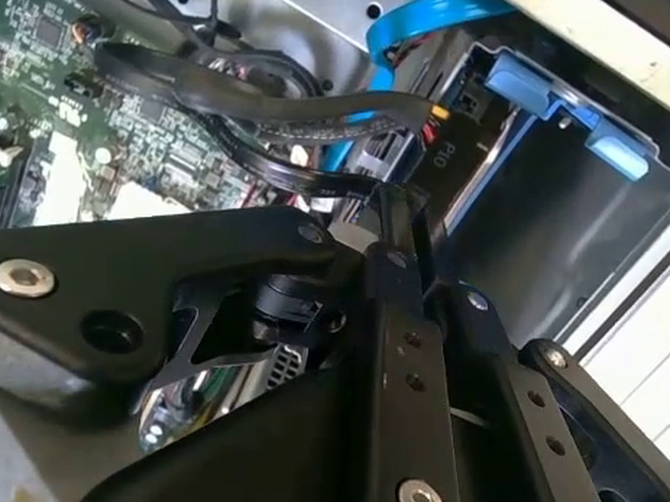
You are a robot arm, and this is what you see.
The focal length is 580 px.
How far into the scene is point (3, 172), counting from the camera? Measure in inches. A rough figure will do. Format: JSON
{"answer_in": 13}
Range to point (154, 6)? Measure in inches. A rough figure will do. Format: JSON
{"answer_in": 11}
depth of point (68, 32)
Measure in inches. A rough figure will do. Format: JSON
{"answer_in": 12}
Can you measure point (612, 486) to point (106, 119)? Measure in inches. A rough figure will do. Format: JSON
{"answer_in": 12}
